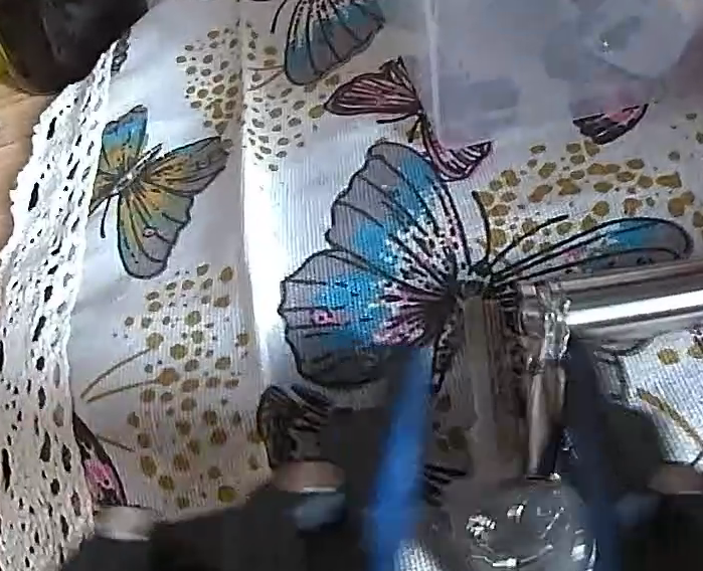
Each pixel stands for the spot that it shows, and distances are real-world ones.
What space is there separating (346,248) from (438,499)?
0.062 m

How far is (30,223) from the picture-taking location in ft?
0.583

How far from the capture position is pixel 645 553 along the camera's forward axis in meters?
0.070

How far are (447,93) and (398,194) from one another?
28 mm

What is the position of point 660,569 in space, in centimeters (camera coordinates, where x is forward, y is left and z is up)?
(6.7, -3.7, -3.9)

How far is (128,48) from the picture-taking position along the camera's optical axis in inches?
8.17

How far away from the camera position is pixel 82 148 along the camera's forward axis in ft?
0.617

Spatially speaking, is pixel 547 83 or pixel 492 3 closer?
pixel 492 3

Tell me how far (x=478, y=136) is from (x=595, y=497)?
107 millimetres

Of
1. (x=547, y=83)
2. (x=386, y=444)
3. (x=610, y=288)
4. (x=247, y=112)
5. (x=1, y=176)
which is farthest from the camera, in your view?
(x=1, y=176)

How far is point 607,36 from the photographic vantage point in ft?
0.445

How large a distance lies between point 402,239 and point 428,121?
0.124ft

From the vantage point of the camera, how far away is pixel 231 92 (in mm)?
190

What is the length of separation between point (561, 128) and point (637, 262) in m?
0.047

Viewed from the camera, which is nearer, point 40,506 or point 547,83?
point 40,506

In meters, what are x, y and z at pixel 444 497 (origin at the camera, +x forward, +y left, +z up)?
(0.113, -0.016, -0.041)

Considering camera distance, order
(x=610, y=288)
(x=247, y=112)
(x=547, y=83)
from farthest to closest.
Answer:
1. (x=247, y=112)
2. (x=547, y=83)
3. (x=610, y=288)

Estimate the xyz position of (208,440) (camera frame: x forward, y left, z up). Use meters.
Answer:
(0.121, 0.030, -0.031)

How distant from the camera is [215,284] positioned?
14.6cm

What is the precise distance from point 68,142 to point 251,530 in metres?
0.165

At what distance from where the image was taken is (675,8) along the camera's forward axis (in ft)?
0.426

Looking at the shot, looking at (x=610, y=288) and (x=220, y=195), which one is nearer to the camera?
(x=610, y=288)

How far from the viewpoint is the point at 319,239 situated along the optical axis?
149mm
